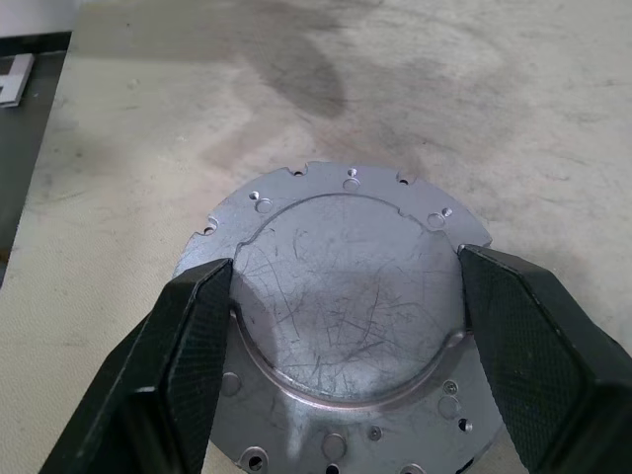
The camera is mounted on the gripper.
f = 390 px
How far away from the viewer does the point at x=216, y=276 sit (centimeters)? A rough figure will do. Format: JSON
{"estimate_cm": 9}
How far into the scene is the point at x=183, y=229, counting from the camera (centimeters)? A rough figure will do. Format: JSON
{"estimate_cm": 15}
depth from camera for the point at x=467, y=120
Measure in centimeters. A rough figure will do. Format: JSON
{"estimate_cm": 19}
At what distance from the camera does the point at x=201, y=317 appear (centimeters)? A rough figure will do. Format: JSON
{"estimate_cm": 8}
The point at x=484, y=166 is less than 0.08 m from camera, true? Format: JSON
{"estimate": false}
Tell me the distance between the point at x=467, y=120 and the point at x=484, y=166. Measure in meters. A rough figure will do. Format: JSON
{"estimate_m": 0.03}
